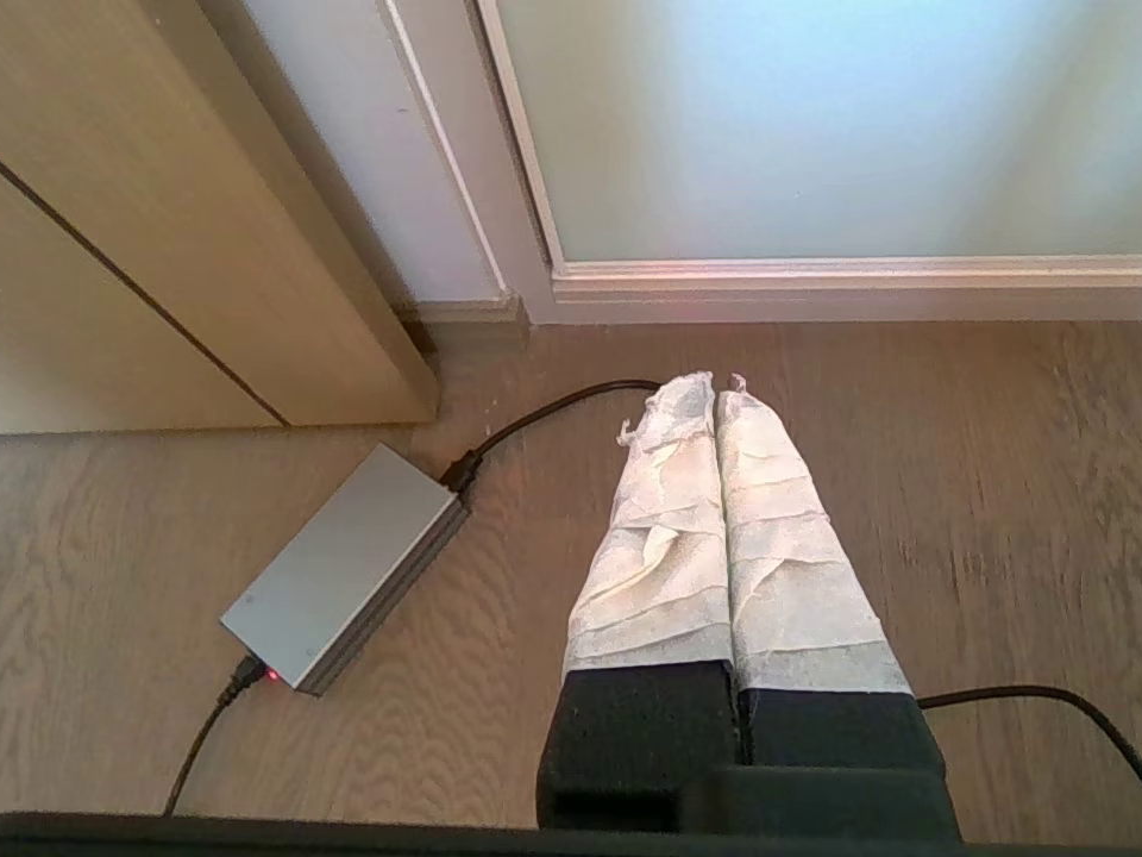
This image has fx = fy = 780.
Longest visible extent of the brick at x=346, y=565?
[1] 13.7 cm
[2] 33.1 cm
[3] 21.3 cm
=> 3
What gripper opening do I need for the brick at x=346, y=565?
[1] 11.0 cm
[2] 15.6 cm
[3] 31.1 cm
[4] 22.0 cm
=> 1
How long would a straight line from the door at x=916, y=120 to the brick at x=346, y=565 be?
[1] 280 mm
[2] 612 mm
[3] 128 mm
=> 2
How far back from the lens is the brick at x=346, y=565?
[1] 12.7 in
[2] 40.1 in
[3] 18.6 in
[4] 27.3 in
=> 4
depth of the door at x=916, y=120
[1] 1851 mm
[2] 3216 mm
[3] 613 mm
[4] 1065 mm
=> 3
